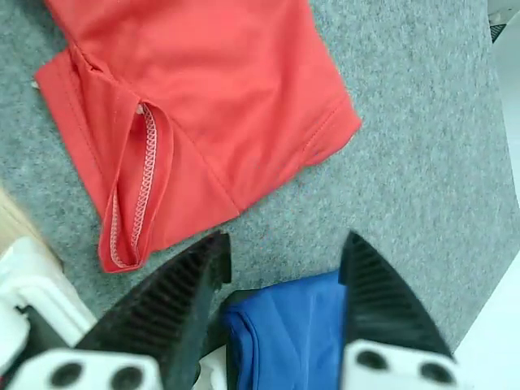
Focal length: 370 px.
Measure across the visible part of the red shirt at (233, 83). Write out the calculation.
Real span ≈ 19.5 cm
Opposite edges: (65, 143), (326, 51)
Span in the image = √((326 − 65)² + (143 − 51)²) = 277 px
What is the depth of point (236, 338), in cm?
22.5
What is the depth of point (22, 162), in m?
0.198
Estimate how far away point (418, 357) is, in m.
0.078
